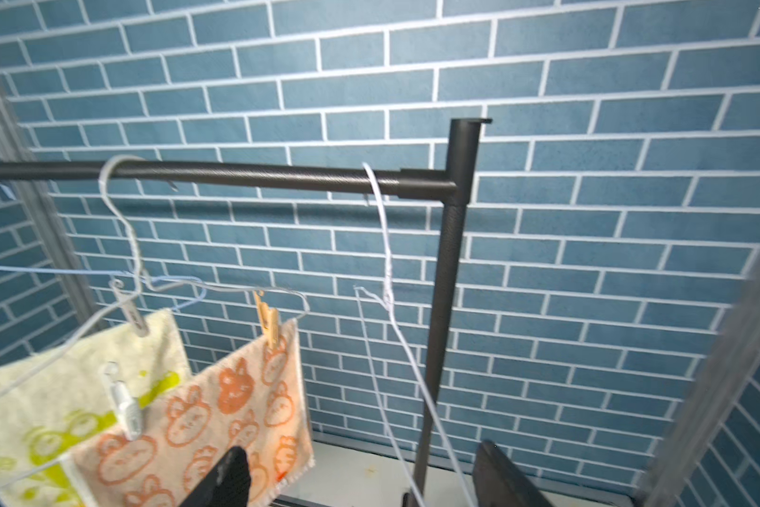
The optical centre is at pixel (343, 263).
With x right, y down, z forward as the camera axes, give the position of the white clothespin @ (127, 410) relative to the gripper's fingertips in m.
-0.200, 0.061, 0.184
